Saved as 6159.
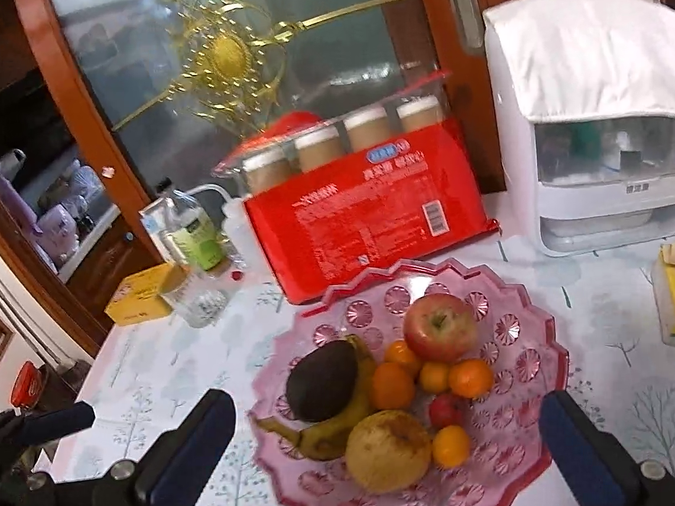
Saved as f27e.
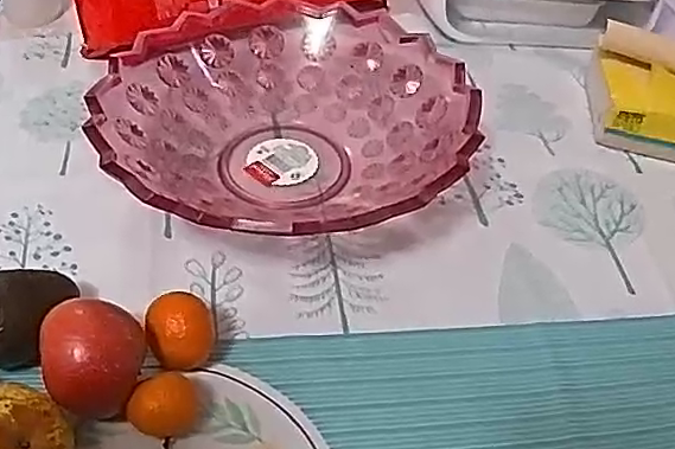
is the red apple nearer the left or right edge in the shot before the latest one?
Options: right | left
right
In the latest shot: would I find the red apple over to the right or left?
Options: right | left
left
